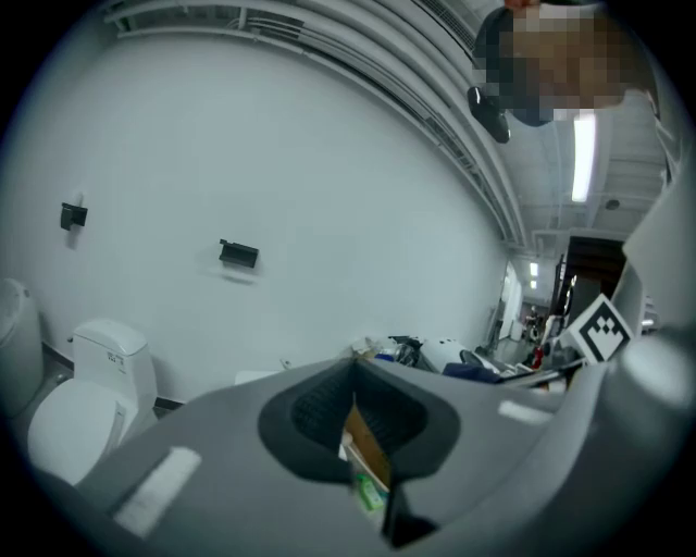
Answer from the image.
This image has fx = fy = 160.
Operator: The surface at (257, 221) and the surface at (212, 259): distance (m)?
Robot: Around 0.296 m.
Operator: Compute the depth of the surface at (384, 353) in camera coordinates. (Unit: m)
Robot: Around 0.995 m.
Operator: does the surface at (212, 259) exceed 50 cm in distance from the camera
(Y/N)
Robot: Y.
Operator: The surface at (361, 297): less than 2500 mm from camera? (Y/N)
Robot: Y.
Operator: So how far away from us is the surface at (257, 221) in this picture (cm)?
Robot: Around 73.7 cm.
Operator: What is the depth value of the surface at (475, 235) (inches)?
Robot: Around 75.5 in.
